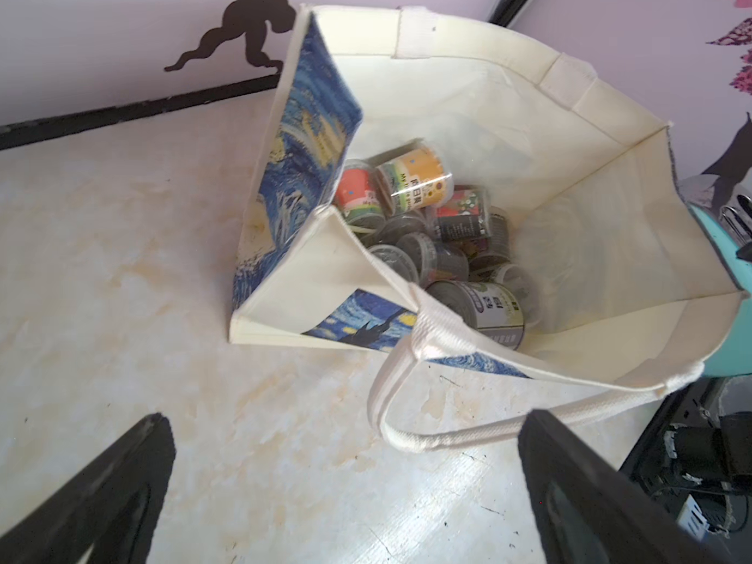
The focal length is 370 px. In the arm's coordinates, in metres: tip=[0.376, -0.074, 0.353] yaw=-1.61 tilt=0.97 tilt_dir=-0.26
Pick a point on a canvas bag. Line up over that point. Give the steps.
Canvas bag: pixel (390, 77)
Where the gripper would land: (244, 430)
Offset right in the image ~ 0.074 m
Offset up in the image ~ 0.245 m
Image right, in the arm's axes = (cos(yaw), sin(yaw)) = (cos(-1.61), sin(-1.61)) = (-0.039, -0.999)
Image up, in the arm's axes = (-sin(yaw), cos(yaw)) = (0.999, -0.039)
Move = offset right * image right + offset up * image up = 0.074 * (-0.039, -0.999) + 0.245 * (0.999, -0.039) = (0.242, -0.083) m
Target = tip + move = (0.376, -0.074) + (0.242, -0.083) = (0.618, -0.157) m
Length of the move = sqrt(0.242**2 + (-0.083)**2) = 0.256 m
Already lined up (within 0.02 m)? 0.256 >= 0.02, so no
